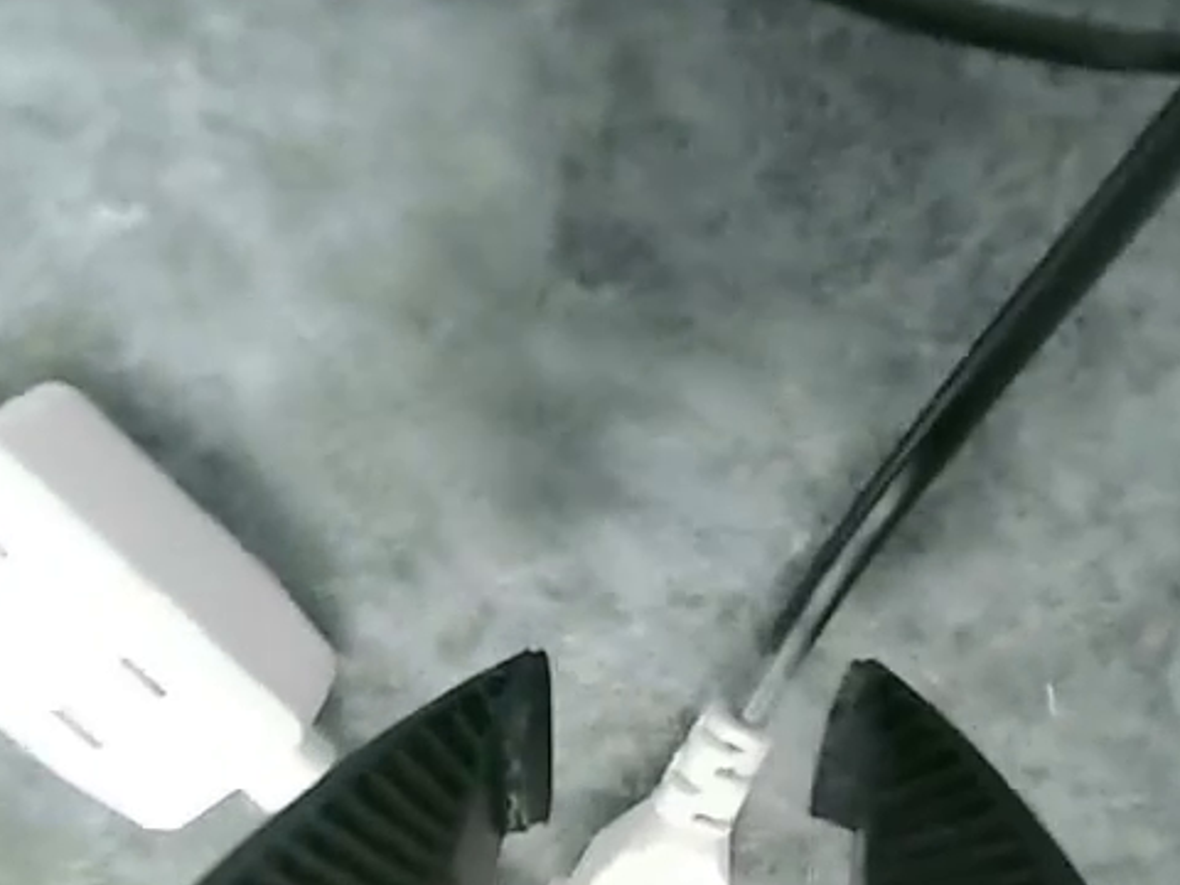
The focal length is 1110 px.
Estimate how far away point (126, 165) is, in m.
0.131
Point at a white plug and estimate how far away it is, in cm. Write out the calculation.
Location: (38, 569)
Opposite edges: (11, 735), (215, 522)
Apparent size = √((215 − 11)² + (735 − 522)²) = 295 px
Actual size ≈ 3.7 cm
Distance = focal length × actual size / apparent size = 1110 × 3.7 / 295 = 13.9 cm
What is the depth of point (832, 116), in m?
0.119
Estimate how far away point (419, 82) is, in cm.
12.3
